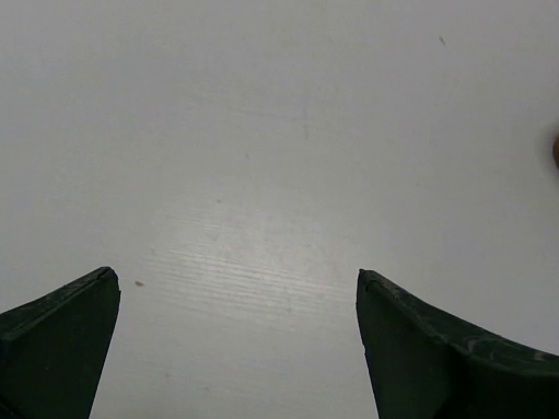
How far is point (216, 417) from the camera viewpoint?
33.4 centimetres

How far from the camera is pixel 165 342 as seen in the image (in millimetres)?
346

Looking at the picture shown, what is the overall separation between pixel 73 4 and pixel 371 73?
1.030 feet

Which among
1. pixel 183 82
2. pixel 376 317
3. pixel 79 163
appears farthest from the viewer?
pixel 183 82

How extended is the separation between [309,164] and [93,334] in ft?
1.04

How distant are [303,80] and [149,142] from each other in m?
0.17

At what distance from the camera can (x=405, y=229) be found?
1.346 ft

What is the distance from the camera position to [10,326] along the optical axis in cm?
8.7

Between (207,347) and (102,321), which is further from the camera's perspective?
(207,347)

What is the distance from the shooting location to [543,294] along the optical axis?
410 mm

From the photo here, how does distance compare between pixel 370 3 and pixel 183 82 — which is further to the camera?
pixel 370 3

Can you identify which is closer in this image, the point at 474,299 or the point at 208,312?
the point at 208,312

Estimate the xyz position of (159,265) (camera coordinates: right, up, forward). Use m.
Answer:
(-0.104, -0.048, 0.365)

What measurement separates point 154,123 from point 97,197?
0.292 ft

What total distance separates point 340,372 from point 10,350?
318 mm

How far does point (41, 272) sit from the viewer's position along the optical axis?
34.8 centimetres

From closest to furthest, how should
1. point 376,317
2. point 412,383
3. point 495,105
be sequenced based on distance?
point 412,383, point 376,317, point 495,105

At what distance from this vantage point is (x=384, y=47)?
0.47 metres

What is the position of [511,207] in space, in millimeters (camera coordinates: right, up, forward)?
(227, 2, 435)

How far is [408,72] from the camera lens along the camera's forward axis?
0.47 metres

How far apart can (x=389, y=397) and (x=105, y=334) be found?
0.09m

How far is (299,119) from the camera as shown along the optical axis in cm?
43.0

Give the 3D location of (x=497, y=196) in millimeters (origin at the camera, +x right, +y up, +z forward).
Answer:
(214, 12, 436)
